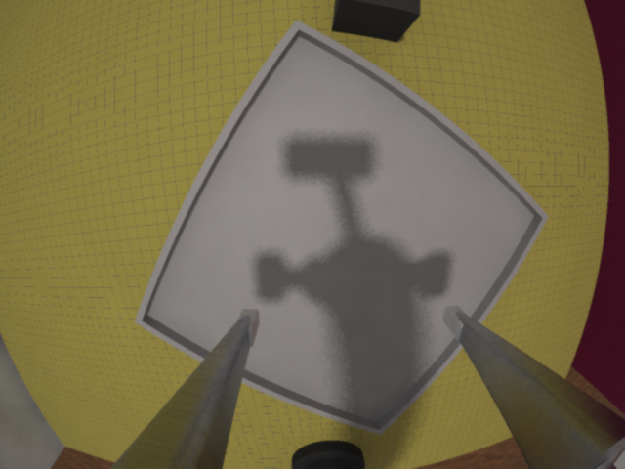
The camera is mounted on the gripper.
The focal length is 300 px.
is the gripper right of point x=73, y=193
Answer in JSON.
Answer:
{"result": true}
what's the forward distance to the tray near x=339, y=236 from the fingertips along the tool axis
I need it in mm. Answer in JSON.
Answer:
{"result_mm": 87}
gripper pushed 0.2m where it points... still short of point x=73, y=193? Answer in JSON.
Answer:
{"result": false}
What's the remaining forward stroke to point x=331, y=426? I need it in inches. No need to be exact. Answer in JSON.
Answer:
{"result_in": 3}
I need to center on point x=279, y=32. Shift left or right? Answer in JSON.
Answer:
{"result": "left"}
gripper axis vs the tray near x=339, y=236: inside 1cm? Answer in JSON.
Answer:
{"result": false}
